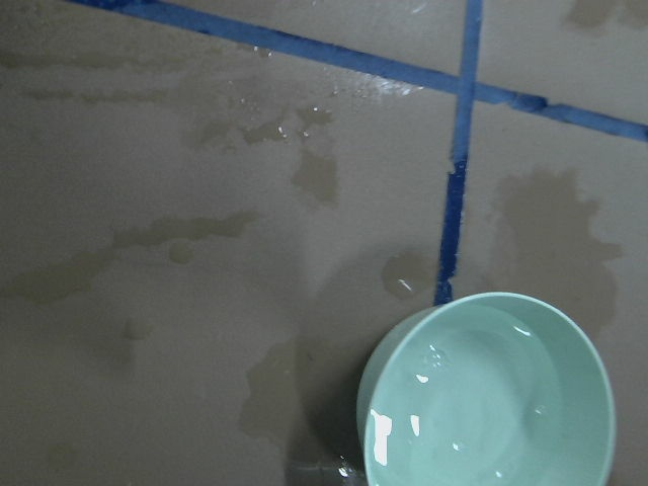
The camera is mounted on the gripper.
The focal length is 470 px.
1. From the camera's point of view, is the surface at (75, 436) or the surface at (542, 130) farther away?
The surface at (542, 130)
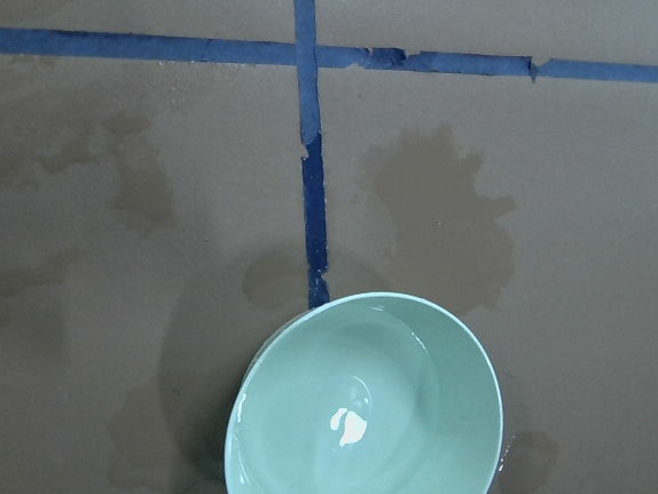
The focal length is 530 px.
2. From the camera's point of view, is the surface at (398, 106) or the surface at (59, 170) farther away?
The surface at (398, 106)
